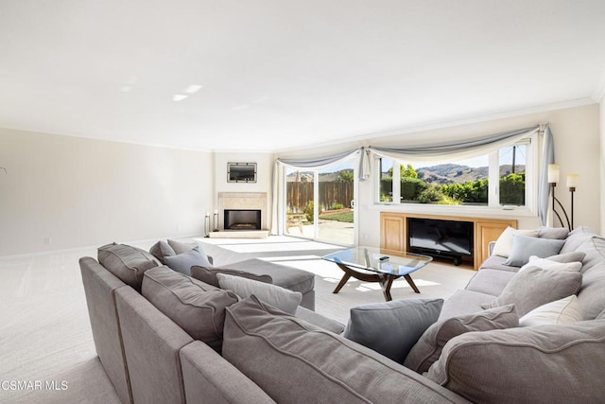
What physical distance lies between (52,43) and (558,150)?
223 inches

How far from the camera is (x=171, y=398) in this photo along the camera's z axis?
41.3 inches

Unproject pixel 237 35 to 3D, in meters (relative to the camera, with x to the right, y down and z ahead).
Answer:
(-0.48, -1.24, 2.29)

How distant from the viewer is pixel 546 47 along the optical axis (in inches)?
98.8

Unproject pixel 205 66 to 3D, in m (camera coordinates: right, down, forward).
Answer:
(-0.90, -1.25, 2.84)

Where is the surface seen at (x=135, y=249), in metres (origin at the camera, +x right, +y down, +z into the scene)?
(-1.16, 0.33, 2.13)

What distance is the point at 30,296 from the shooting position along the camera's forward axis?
343cm

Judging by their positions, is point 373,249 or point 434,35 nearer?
point 434,35

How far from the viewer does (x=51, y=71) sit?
2922 mm

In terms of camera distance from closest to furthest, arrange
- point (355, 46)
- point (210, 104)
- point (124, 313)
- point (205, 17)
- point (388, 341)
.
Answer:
1. point (388, 341)
2. point (124, 313)
3. point (205, 17)
4. point (355, 46)
5. point (210, 104)

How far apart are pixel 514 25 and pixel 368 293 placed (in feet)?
9.10

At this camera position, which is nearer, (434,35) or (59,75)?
(434,35)

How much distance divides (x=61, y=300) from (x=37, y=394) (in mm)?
1758

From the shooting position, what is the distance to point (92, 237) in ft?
20.0

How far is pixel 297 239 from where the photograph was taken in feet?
24.3

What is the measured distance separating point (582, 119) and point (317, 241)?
4974 millimetres

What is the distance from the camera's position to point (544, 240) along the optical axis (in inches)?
117

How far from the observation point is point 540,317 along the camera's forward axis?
4.14 feet

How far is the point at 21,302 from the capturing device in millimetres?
3262

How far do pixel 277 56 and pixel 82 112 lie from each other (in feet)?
11.0

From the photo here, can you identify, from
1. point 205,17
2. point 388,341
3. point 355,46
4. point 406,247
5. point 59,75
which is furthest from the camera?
point 406,247

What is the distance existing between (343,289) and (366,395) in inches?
123
